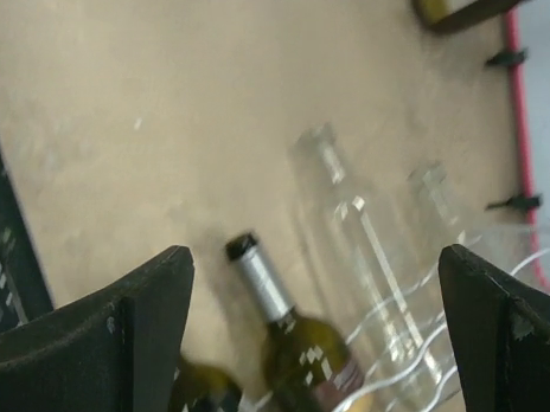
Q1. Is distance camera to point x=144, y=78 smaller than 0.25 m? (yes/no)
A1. No.

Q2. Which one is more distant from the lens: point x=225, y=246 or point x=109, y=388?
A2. Point x=225, y=246.

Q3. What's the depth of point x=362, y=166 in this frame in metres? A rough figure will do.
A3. 0.48 m.

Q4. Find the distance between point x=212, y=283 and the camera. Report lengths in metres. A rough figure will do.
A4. 0.44 m.

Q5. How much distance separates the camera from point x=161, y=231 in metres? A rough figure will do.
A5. 0.42 m.

